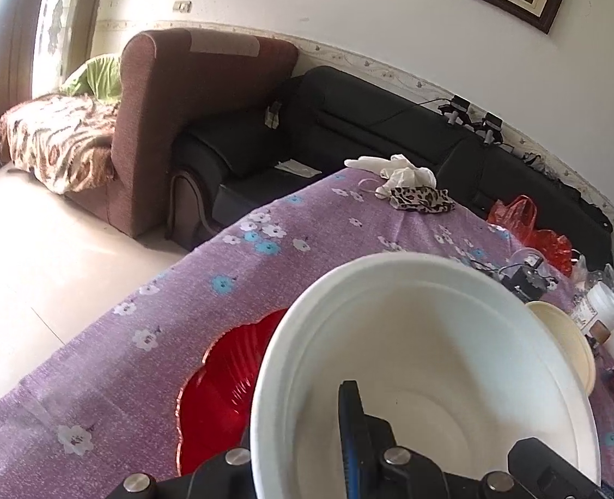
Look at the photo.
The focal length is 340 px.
Q: depth from camera for the counter at x=77, y=399
A: 6.5 inches
Q: Please compute the straight-line distance between the counter at x=77, y=399 and pixel x=380, y=205.
A: 19.9 inches
Q: The scalloped red plate at x=224, y=399 — depth?
A: 7.1 inches
Q: Range to pixel x=554, y=218?
A: 47.9 inches
Q: How far away does pixel x=221, y=295 sit from the point where this was shot?
A: 11.0 inches
Q: How much further from the lens than pixel x=194, y=257 is pixel x=380, y=205?
A: 9.3 inches
